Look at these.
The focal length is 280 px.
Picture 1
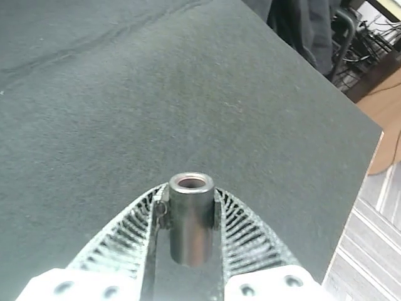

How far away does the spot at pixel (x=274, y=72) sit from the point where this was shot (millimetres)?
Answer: About 371 millimeters from the camera.
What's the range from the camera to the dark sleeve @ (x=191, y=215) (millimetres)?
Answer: The camera is 119 millimeters from the dark sleeve @ (x=191, y=215).
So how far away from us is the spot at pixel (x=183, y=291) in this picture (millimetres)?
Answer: Somewhere near 198 millimeters.
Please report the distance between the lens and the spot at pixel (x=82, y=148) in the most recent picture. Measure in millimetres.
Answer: Around 225 millimeters.
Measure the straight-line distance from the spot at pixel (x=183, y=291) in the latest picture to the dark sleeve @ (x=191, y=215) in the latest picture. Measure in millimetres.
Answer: About 106 millimeters.
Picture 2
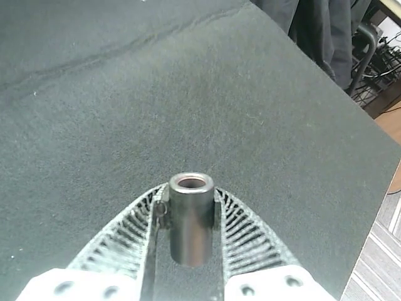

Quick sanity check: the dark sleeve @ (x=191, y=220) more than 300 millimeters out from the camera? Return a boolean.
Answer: False
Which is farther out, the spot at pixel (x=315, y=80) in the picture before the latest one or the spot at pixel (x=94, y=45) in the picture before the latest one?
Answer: Farther: the spot at pixel (x=315, y=80) in the picture before the latest one
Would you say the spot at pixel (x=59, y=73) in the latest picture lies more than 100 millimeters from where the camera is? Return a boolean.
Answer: True
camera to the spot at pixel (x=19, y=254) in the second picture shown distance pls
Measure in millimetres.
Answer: Around 177 millimeters.
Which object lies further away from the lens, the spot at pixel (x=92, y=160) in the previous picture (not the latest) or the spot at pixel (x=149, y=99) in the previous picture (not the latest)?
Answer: The spot at pixel (x=149, y=99) in the previous picture (not the latest), I'd say.
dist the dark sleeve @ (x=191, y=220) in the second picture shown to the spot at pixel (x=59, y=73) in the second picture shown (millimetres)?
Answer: They're about 205 millimeters apart.
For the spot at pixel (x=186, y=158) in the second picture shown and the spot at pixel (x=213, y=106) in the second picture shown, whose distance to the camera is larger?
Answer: The spot at pixel (x=213, y=106) in the second picture shown is further away.
